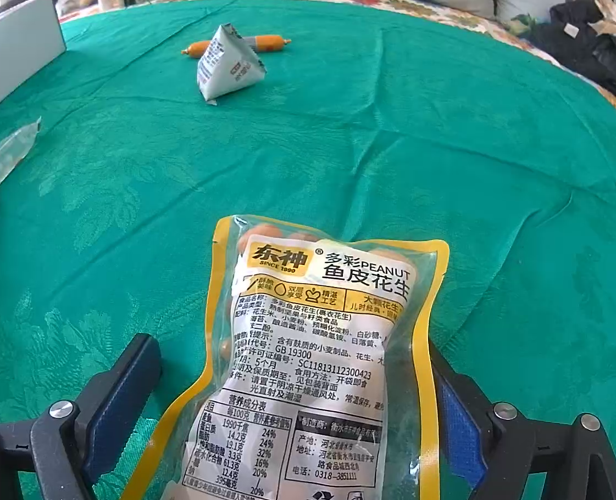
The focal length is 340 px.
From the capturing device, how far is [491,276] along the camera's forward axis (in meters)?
0.141

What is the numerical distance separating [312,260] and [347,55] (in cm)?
25.4

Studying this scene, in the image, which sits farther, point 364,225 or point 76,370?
point 364,225

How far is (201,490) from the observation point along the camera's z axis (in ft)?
0.216

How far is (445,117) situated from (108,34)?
45.5 centimetres

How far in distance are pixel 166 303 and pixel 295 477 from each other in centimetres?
8.3

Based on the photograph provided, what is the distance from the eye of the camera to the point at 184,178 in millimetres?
167

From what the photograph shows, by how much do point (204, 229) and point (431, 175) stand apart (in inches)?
4.89

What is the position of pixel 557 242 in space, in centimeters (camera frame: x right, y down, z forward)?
(14.5, -0.4, 15.7)

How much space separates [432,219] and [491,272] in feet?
0.128

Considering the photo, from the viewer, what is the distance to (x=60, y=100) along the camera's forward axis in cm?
23.0

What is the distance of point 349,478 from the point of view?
7.3 centimetres

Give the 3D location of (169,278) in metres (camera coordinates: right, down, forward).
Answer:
(-0.056, 0.012, 0.131)

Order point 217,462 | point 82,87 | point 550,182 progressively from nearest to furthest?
point 217,462
point 550,182
point 82,87

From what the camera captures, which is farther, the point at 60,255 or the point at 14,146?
the point at 14,146

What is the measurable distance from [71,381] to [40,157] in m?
0.171

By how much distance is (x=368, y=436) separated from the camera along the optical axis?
80mm

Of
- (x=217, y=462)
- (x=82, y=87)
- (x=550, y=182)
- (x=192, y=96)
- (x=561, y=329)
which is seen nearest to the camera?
(x=217, y=462)

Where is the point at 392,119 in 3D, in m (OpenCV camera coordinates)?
(0.058, -0.087, 0.211)

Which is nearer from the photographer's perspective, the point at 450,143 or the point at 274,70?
the point at 450,143

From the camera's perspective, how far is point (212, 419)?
0.077 meters

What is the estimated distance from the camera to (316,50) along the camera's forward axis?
282mm

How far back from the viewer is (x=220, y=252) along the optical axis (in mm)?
119
